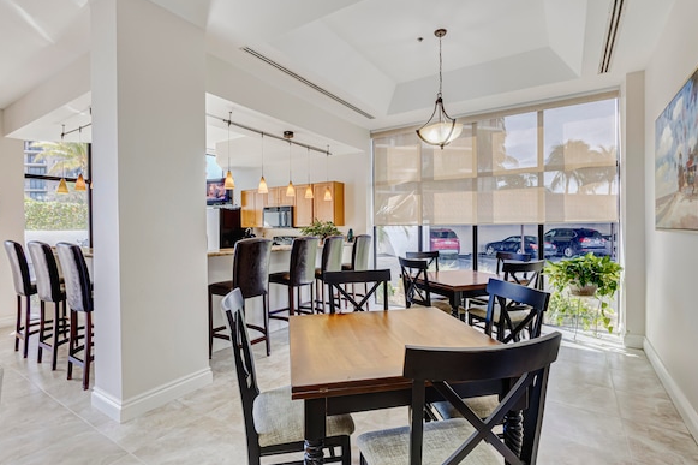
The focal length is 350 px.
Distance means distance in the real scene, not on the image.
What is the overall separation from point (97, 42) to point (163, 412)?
2562mm

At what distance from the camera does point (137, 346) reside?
7.97 ft

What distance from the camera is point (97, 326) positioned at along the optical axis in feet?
8.23

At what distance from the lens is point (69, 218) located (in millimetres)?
5444

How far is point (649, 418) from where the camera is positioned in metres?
2.26

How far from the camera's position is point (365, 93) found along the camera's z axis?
4303mm

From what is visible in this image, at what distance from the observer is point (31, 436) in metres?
2.17

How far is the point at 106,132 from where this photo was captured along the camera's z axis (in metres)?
2.39

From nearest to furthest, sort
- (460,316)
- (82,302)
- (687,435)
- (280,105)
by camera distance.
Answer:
1. (687,435)
2. (82,302)
3. (460,316)
4. (280,105)

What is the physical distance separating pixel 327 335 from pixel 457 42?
3372 millimetres

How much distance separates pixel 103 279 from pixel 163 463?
126cm

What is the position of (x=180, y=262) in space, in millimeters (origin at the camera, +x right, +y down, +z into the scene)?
(-1265, 227, 2691)

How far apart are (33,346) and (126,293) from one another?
245 centimetres

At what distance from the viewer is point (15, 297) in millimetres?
4728

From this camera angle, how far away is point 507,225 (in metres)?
4.72

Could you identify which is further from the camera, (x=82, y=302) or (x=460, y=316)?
(x=460, y=316)

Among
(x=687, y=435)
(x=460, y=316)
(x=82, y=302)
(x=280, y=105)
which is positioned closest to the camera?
(x=687, y=435)

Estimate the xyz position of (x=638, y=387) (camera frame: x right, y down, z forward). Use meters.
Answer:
(2.26, 1.21, 2.70)

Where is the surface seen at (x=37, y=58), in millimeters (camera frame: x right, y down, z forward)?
(-2919, -1637, 3378)

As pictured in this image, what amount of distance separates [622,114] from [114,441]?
17.3 feet

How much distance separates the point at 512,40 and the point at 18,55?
15.6ft

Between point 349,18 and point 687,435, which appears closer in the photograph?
point 687,435
